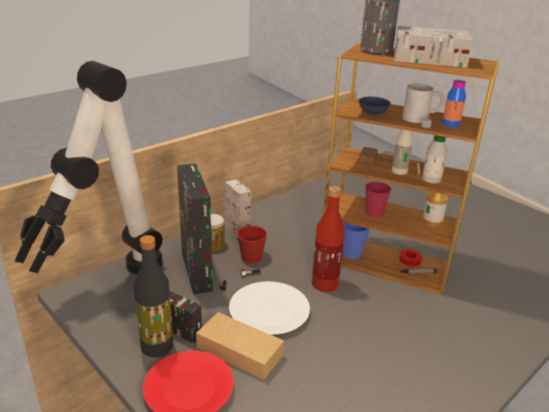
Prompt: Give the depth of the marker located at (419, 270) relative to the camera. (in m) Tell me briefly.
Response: The marker located at (419, 270) sits about 1.56 metres away.

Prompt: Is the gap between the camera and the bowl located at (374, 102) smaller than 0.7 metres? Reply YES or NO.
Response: NO

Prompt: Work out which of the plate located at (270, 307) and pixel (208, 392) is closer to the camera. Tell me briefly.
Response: The closer one is pixel (208, 392).

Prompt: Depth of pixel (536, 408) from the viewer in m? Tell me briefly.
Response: Approximately 2.24 metres.

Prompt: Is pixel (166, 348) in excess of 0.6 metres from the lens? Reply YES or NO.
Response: YES

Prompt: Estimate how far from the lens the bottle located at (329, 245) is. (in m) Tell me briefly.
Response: The depth is 1.42 metres.

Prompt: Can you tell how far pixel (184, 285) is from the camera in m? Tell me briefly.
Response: Maybe 1.49 metres.

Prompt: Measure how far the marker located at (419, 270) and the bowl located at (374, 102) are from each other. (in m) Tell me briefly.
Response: About 0.50 metres apart.

